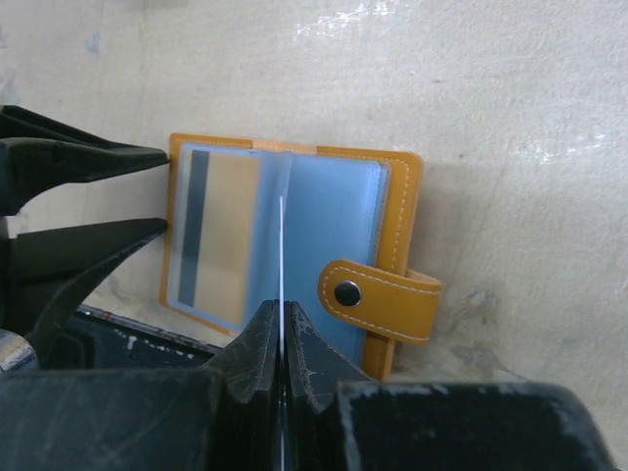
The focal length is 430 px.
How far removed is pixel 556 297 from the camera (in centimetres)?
16.0

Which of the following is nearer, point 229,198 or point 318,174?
point 318,174

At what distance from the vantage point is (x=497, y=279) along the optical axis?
0.17 m

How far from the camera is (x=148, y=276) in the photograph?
0.26 metres

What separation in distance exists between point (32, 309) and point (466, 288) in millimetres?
171

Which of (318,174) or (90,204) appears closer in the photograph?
(318,174)

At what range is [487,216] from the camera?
16.9cm

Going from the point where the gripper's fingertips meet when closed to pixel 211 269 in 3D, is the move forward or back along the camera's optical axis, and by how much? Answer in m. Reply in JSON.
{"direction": "forward", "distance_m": 0.073}

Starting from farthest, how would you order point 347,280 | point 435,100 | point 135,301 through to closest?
point 135,301 > point 435,100 > point 347,280

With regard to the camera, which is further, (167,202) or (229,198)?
(167,202)

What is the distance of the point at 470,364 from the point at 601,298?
5.3 cm

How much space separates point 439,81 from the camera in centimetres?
17.4

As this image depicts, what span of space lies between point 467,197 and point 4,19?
373 mm

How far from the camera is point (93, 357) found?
289 millimetres

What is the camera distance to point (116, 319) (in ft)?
0.92

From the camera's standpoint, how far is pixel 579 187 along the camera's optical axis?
0.507 feet

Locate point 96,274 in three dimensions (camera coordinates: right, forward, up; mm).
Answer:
(-104, 196, -18)

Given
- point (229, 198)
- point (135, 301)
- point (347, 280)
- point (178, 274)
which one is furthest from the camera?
point (135, 301)

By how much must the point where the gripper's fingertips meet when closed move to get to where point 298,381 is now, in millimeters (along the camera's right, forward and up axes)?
(8, -69, 1)

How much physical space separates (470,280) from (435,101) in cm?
7.3

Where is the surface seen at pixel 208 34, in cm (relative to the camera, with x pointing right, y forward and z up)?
(-5.7, 22.7, 10.8)

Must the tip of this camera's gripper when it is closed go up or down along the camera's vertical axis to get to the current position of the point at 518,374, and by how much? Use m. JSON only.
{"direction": "down", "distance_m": 0.026}

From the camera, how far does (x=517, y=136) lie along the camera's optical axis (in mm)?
163

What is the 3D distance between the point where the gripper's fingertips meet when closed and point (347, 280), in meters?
0.03

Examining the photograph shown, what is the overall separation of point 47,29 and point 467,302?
33.1 centimetres

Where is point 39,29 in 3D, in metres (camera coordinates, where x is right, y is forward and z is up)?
(-0.201, 0.299, 0.151)

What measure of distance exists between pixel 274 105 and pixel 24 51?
237 mm
